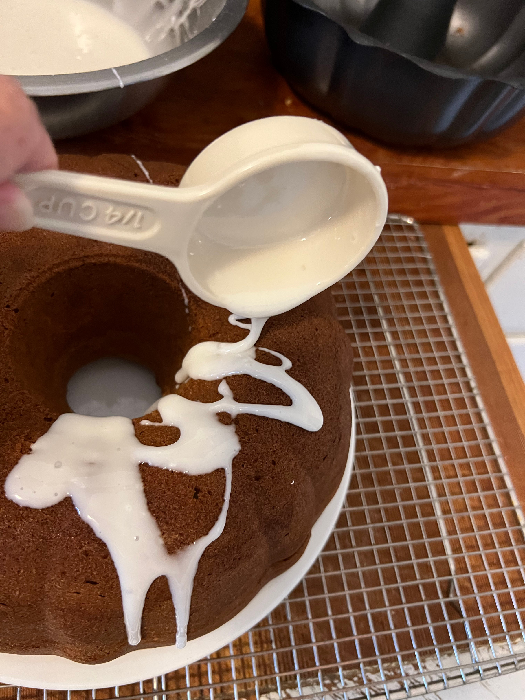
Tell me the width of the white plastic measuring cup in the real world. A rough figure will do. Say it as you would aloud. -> six centimetres
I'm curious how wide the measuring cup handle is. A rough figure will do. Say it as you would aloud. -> two centimetres
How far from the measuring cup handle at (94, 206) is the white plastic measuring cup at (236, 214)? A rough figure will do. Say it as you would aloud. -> five centimetres
